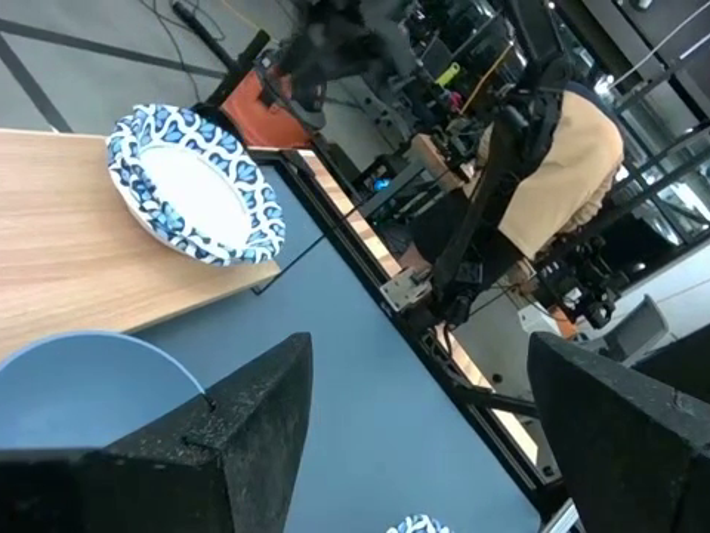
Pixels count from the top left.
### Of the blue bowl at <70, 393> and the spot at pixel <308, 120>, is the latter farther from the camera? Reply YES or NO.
YES

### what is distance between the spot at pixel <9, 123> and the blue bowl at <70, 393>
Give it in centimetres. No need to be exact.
About 149cm apart.

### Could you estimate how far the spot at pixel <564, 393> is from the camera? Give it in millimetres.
It's 87mm away.

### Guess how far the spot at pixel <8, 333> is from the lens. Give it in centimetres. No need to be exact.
That's 31cm.

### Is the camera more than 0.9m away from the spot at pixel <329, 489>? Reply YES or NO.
NO

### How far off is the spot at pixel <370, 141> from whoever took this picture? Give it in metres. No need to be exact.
The depth is 3.69m.

